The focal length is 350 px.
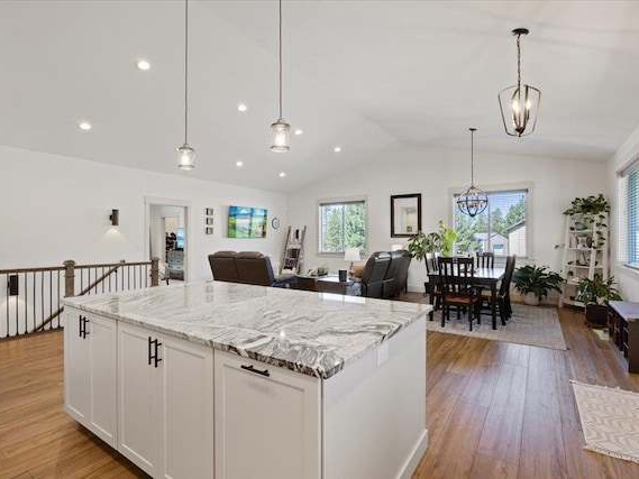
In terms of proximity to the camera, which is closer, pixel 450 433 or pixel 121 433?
pixel 121 433

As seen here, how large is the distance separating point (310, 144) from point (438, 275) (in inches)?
146

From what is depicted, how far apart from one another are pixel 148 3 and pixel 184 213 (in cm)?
489

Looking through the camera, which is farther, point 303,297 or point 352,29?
point 352,29

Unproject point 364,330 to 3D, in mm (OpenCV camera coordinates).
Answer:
(207, 424, 1618)

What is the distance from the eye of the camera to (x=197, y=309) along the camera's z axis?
2073mm

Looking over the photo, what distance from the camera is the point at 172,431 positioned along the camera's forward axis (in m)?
1.65

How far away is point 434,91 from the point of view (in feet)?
14.0

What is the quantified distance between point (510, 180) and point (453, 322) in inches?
149

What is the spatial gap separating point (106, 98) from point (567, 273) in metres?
8.15

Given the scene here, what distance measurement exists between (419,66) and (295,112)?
8.77 ft

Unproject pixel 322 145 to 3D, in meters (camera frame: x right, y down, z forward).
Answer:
(0.06, -2.04, 7.49)

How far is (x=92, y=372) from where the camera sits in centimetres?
208

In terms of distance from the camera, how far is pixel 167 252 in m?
10.2

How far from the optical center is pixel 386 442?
167cm

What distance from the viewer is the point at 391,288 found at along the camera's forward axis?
23.2 feet

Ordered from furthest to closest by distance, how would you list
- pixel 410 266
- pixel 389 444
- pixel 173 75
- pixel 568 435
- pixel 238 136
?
pixel 410 266
pixel 238 136
pixel 173 75
pixel 568 435
pixel 389 444

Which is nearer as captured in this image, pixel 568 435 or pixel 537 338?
pixel 568 435

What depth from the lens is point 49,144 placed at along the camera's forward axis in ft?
16.7

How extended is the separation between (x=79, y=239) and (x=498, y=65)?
6.33 meters

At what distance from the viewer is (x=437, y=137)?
6922 millimetres

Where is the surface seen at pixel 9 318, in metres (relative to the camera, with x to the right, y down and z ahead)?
(-4.48, 1.13, 4.85)

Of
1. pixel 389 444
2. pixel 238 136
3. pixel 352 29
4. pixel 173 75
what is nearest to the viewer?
pixel 389 444
